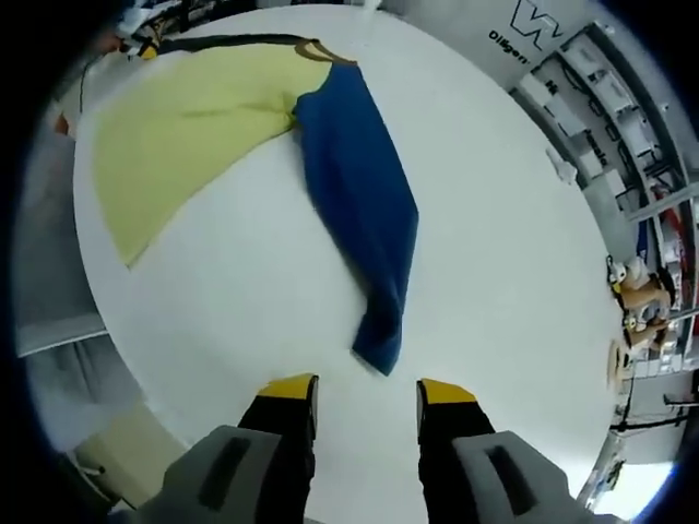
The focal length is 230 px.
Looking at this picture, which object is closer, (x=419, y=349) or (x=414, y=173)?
(x=419, y=349)

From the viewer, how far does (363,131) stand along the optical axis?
0.234m

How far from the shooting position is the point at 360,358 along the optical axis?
17.9cm

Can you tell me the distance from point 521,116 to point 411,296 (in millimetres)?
805

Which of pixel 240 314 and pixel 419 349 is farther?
pixel 419 349

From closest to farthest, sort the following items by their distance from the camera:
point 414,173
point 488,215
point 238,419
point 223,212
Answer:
point 238,419, point 223,212, point 414,173, point 488,215

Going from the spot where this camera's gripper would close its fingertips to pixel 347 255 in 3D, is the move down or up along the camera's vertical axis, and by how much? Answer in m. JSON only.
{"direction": "up", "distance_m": 0.069}

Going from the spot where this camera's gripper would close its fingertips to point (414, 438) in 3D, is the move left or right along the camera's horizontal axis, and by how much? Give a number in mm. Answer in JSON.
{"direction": "right", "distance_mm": 37}

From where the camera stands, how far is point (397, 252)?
7.93 inches

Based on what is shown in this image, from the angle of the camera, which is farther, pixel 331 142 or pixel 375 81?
pixel 375 81

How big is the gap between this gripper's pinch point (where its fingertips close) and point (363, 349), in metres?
0.049

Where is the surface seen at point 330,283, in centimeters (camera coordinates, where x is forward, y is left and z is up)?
(18.6, 2.6, -0.9)

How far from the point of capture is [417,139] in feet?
0.874

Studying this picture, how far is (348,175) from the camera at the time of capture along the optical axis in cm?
20.6

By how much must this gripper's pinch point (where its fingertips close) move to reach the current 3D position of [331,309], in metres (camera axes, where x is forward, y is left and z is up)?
(0.054, 0.036, 0.026)

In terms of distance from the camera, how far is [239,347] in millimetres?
151

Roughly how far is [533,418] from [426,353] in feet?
0.847

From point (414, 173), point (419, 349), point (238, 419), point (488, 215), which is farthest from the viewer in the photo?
point (488, 215)

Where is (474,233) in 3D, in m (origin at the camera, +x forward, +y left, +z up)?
(0.256, -0.135, 0.048)

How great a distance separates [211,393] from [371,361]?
133 mm

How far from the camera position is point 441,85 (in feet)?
1.154

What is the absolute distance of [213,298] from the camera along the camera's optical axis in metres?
0.153

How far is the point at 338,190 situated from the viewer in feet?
0.656

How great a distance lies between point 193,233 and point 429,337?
23.2 cm

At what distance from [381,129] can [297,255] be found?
7.58 inches

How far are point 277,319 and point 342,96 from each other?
280mm

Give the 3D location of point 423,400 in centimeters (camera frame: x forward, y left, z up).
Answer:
(8.8, -2.6, -5.6)
